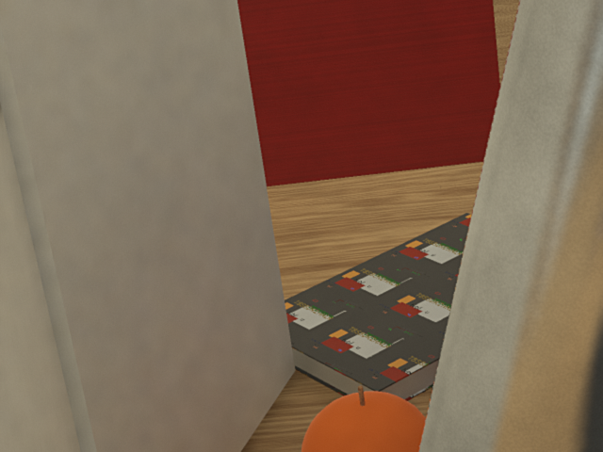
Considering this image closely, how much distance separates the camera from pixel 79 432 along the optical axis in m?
0.696

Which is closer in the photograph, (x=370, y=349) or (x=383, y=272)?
(x=370, y=349)

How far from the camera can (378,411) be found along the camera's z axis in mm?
753

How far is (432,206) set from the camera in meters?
1.110

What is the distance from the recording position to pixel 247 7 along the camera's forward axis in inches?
90.36

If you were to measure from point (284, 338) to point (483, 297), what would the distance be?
1.431ft

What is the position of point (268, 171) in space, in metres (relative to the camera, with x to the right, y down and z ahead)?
(-0.050, -0.084, 2.407)

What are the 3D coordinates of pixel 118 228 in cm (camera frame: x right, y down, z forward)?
(-8.4, 0.1, 70.9)

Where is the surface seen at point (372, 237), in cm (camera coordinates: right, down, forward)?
(4.9, 0.8, 107.7)

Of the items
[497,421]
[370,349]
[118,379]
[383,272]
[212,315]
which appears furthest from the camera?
[383,272]

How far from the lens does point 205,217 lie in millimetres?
797

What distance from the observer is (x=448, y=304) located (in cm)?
94.0

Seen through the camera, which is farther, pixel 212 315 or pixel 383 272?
pixel 383 272

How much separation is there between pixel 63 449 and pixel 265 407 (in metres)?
0.245

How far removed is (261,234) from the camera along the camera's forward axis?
34.07 inches

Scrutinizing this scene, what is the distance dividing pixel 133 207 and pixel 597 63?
0.338 metres

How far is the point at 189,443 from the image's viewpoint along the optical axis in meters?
0.787

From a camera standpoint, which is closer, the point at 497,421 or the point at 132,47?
the point at 497,421

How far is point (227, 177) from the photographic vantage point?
2.691ft

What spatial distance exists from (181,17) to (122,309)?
150mm

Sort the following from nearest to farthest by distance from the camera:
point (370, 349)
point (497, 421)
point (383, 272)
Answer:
point (497, 421) → point (370, 349) → point (383, 272)

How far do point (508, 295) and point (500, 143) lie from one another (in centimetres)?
4.6

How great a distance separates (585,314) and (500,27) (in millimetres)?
2956
